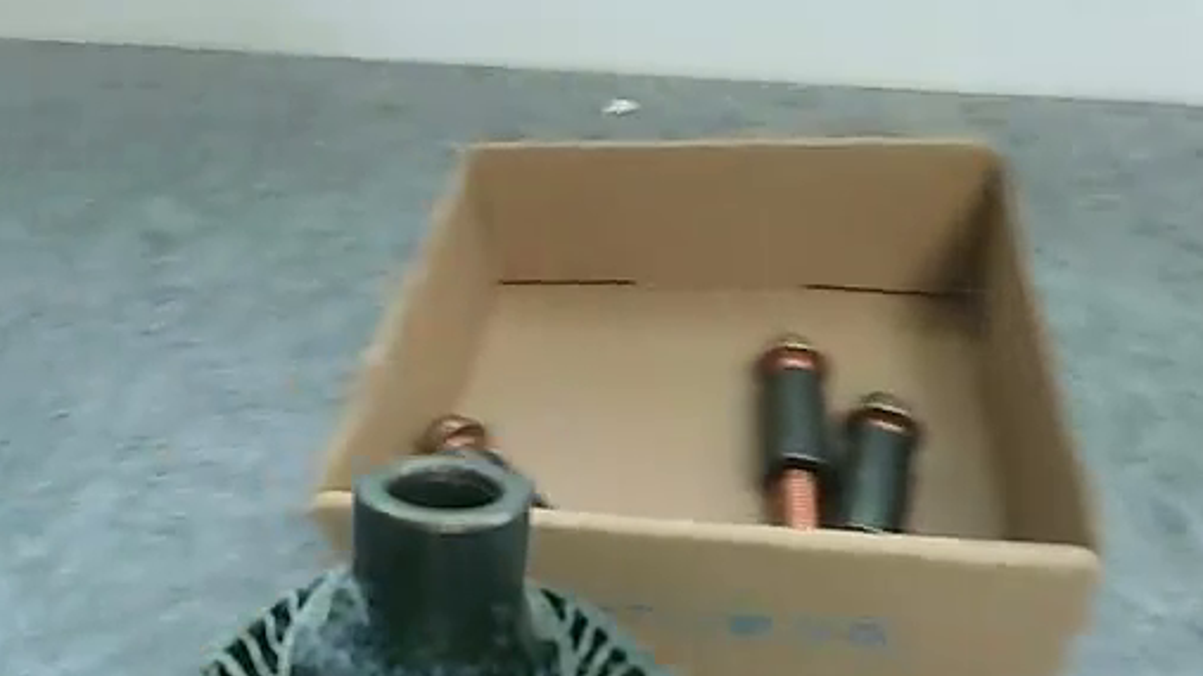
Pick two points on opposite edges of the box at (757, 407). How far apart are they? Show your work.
Physical size ~ 15.8 cm
Edges: (359, 372), (1070, 436)
Apparent size = sqrt((1070 - 359)**2 + (436 - 372)**2) = 714 px
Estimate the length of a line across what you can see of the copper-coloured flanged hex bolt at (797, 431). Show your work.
Physical size ~ 1.6 cm
Edges: (763, 433), (827, 430)
Apparent size = sqrt((827 - 763)**2 + (433 - 430)**2) = 64 px
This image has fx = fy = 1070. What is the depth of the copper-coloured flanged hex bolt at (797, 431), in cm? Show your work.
Distance = focal length * physical size / apparent size = 1070 * 1.6 / 64 = 26.8 cm
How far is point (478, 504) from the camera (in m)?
0.11
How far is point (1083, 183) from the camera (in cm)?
36.6
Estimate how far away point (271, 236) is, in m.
0.41
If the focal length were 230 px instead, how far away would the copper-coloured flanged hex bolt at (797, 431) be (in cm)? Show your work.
Distance = focal length * physical size / apparent size = 230 * 1.6 / 64 = 5.8 cm
